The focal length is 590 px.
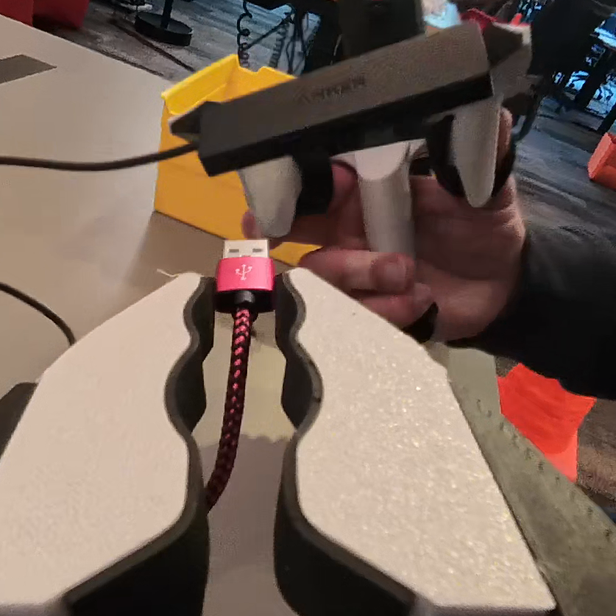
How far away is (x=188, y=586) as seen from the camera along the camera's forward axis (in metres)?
0.073

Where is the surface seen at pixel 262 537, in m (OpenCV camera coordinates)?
(-0.025, 0.116, 0.294)

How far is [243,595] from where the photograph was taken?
0.872 feet

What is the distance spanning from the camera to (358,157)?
306mm

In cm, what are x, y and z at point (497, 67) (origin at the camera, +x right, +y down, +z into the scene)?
(6.2, -8.0, 21.0)

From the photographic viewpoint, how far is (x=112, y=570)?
0.063 meters

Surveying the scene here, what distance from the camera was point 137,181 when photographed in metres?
0.554

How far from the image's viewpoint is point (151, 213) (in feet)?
1.701

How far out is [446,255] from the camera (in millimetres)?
330

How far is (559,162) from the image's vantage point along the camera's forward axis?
458.0cm

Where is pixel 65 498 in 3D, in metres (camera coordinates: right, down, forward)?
(-0.031, 0.024, 0.071)

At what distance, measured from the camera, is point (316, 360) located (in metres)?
0.098

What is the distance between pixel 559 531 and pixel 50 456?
0.213 feet
